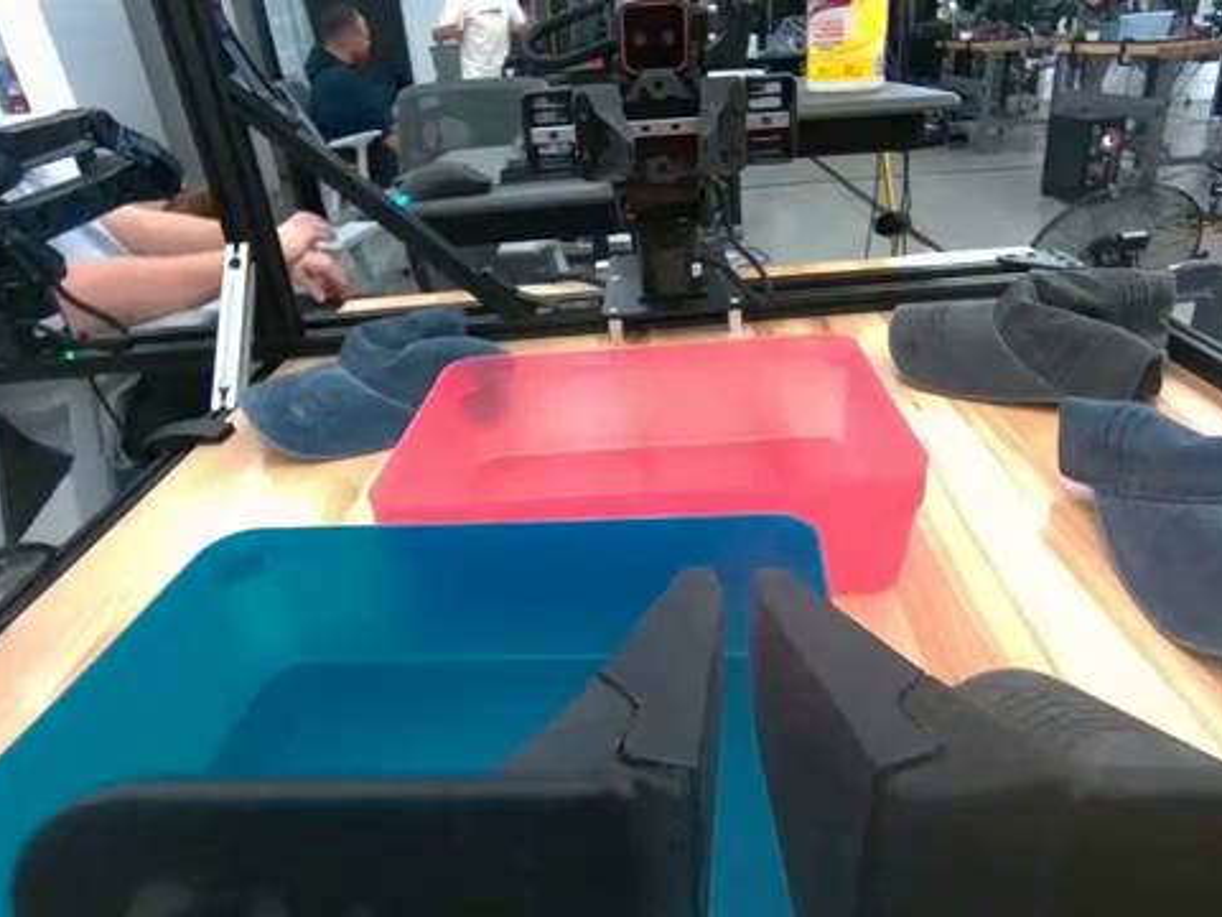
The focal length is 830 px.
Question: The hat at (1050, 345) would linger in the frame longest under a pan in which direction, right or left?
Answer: right

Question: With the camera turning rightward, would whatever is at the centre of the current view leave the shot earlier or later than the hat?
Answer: earlier

